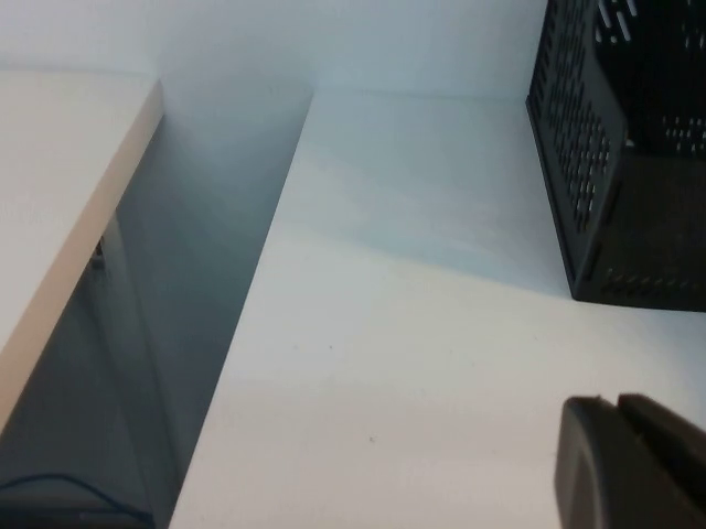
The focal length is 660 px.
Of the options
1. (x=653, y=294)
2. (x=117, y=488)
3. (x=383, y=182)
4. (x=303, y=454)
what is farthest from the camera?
(x=117, y=488)

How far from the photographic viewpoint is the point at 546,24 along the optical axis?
1.815 ft

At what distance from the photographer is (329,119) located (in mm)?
576

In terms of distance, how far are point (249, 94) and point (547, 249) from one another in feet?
1.065

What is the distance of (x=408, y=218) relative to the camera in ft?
1.522

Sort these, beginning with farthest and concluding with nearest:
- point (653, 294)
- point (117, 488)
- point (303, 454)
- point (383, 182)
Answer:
point (117, 488)
point (383, 182)
point (653, 294)
point (303, 454)

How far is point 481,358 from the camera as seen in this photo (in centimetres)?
35.8

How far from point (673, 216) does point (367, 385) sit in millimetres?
190

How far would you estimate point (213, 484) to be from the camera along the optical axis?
289 millimetres

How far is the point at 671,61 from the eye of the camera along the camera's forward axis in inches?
21.45

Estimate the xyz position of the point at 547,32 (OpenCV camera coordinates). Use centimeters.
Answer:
(16.2, -19.7, 54.7)

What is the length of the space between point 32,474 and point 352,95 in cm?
65.9

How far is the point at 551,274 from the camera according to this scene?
0.422 metres

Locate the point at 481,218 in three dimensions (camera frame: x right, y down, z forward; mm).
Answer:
(93, -39, 469)

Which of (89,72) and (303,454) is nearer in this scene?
(303,454)

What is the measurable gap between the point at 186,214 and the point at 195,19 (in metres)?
0.206

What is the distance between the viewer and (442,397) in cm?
33.4

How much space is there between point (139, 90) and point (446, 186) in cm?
29.6

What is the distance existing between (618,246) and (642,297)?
41 mm

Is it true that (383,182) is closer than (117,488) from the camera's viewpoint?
Yes

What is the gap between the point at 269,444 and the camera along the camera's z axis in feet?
1.006

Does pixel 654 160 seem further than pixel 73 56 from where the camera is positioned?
No

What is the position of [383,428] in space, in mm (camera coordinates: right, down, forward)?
(16, 74, 317)
